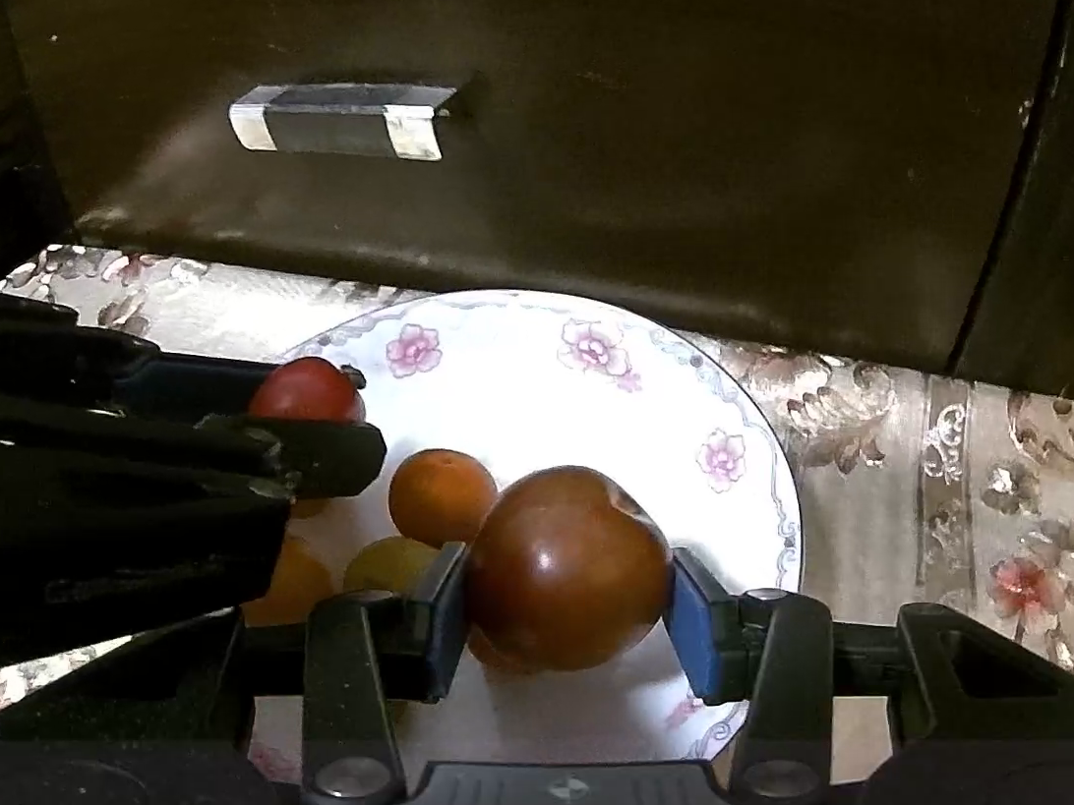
Prompt: To get the small red tomato at (x=304, y=388) over to the large dark red tomato at (x=566, y=570), would it have to go right or left in the image?
Response: right

Prompt: To get to the plate at (x=517, y=379), which way along the depth axis does the large dark red tomato at (x=566, y=570) move, closer to the camera or farther from it?
Response: farther

Prompt: Is the large dark red tomato at (x=566, y=570) too wide to fit in the gripper, which opens to 20 mm? (Y/N)
Response: Y

Prompt: To get to the small red tomato at (x=304, y=388) in this view, which way must the plate at (x=517, y=379) slide, left or right?
Response: left

Prompt: To put the large dark red tomato at (x=566, y=570) at the small red tomato at (x=304, y=388), which way in the frame must it move? Answer with up or down.
Response: up

Prompt: On screen, must the large dark red tomato at (x=566, y=570) move down or up to reach the plate at (x=517, y=379)?
Response: up

